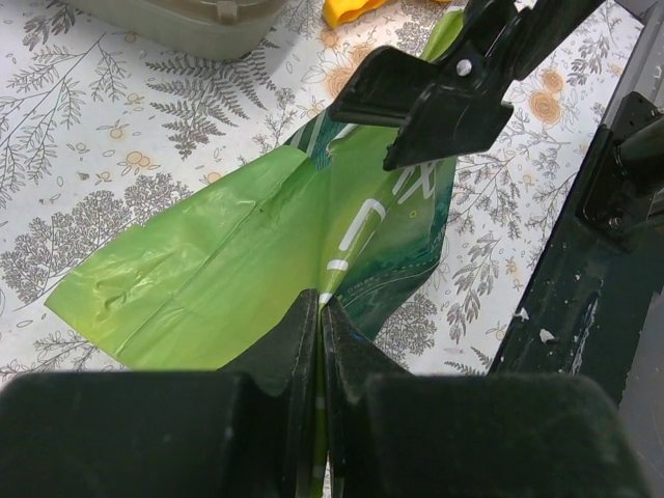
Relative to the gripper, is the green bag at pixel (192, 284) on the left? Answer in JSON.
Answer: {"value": true}
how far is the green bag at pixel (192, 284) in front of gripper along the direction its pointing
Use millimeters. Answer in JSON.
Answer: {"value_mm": 13}
